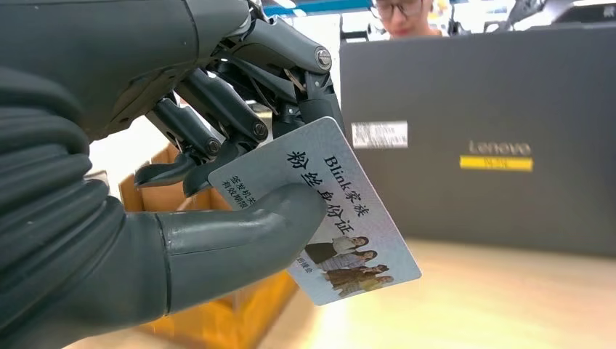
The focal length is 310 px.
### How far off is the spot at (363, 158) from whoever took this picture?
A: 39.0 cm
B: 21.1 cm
A

